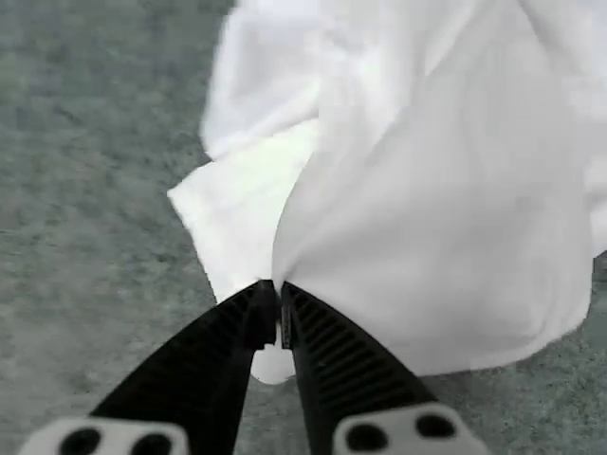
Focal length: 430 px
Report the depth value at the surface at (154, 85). 18.0 centimeters, roughly.
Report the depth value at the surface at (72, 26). 17.1 centimeters, roughly.
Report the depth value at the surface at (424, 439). 7.1 centimeters, roughly.
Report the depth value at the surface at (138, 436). 7.1 centimeters, roughly.
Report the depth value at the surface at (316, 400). 8.5 centimeters, roughly.
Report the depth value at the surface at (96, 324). 19.2 centimeters, roughly.
